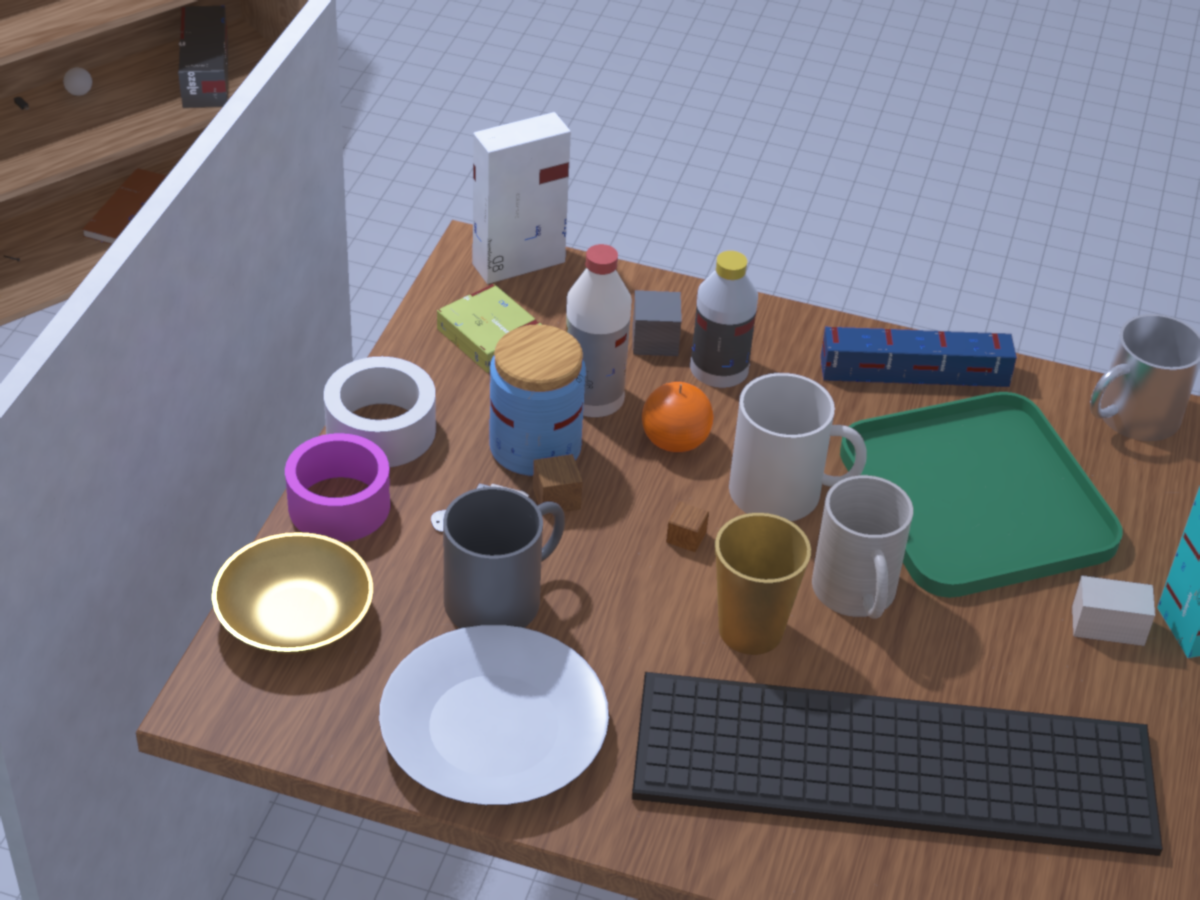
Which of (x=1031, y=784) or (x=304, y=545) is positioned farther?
(x=304, y=545)

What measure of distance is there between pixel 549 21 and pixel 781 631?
2306 mm

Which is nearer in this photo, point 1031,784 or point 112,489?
point 1031,784

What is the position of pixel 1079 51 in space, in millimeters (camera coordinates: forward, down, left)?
(3905, -753, -906)

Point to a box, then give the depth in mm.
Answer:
[520, 196], 2118 mm

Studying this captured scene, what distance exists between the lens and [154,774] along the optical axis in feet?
7.111

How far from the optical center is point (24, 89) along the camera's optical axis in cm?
323.9

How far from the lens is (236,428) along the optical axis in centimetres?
215.0

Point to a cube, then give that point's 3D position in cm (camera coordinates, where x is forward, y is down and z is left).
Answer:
(656, 323), at (207.9, -12.7, -5.7)

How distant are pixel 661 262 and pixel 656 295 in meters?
1.290

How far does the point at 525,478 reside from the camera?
197.0 centimetres

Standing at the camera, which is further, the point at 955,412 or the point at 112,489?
the point at 955,412

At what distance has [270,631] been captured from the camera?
5.946 ft

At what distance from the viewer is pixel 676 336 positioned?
6.858ft

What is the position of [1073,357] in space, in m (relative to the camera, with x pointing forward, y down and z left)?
(3.261, -0.146, -0.748)

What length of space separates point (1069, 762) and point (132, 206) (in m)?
2.121

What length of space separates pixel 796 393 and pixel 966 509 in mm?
199

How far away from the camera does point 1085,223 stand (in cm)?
351.6

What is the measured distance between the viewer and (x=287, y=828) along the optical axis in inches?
100.23
